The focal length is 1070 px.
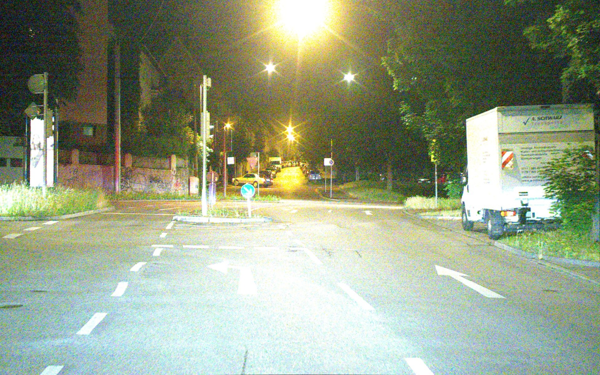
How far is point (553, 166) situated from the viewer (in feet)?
77.4

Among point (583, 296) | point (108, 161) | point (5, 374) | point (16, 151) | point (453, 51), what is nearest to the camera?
point (5, 374)

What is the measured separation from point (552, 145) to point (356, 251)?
18.2 feet

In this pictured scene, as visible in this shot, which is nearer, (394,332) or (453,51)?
(394,332)

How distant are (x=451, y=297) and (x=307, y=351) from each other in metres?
4.74

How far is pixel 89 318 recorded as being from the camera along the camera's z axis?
35.4 feet

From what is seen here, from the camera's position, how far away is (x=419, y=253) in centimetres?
2100

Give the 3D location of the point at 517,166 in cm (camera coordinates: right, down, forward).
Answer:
(483, -38, 2358)

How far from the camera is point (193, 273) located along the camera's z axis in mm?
15721

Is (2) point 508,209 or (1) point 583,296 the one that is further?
(2) point 508,209

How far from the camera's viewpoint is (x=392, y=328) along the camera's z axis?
34.5 feet

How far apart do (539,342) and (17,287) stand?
22.6ft

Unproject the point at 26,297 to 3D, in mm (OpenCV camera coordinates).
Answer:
(-3205, 1329, 12624)

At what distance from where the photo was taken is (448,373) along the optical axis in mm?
8228

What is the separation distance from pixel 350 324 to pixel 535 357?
2.27m

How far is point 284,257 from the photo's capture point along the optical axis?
19.2 m

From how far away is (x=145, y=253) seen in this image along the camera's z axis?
19324mm

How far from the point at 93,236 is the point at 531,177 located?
9.77 m

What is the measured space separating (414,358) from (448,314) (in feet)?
9.35

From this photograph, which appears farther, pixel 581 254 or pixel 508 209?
pixel 508 209

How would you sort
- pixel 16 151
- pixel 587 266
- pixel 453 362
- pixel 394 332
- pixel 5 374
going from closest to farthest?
pixel 5 374 → pixel 453 362 → pixel 394 332 → pixel 587 266 → pixel 16 151

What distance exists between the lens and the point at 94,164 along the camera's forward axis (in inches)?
2344

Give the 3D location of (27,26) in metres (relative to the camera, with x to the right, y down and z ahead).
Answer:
(-10.57, -6.08, 41.75)
